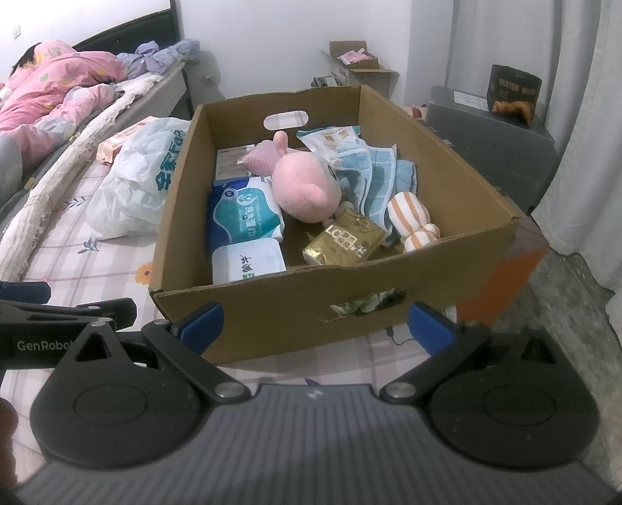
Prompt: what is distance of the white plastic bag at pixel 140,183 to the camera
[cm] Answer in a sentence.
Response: The camera sees the white plastic bag at pixel 140,183 at a depth of 30.9 centimeters.

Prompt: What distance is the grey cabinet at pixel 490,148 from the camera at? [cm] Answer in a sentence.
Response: Relative to the camera, the grey cabinet at pixel 490,148 sits at a depth of 93.3 centimeters.

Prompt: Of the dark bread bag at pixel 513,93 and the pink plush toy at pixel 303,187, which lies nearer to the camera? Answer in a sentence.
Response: Of the dark bread bag at pixel 513,93 and the pink plush toy at pixel 303,187, the lower depth value goes to the pink plush toy.

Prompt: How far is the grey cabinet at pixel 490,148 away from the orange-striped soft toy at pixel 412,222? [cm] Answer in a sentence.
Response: The distance of the grey cabinet at pixel 490,148 from the orange-striped soft toy at pixel 412,222 is about 89.0 centimeters.

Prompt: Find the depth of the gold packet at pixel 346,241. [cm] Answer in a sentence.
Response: The distance between the lens and the gold packet at pixel 346,241 is 31.3 centimeters.

